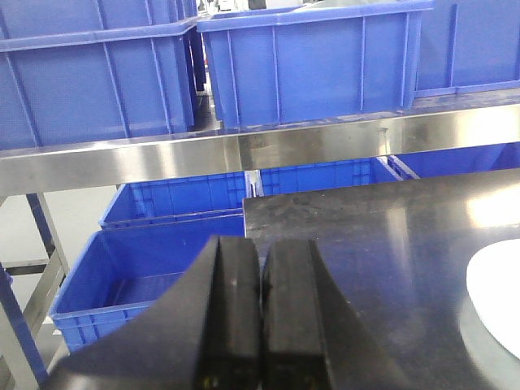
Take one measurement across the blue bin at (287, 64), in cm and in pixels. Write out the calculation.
True size ≈ 32.5 cm
Edge pixels: (209, 72), (418, 53)
Size in pixels = √((418 - 209)² + (72 - 53)²) = 210 px
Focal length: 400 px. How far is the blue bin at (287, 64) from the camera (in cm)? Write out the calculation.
Distance from the camera = focal length · true size / size in pixels = 400 · 32.5 / 210 = 61.9 cm
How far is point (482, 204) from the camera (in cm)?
54.1
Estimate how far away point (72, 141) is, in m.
0.639
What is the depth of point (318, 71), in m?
0.628
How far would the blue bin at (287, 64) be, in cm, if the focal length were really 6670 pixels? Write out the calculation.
Distance from the camera = focal length · true size / size in pixels = 6670 · 32.5 / 210 = 1032.3 cm
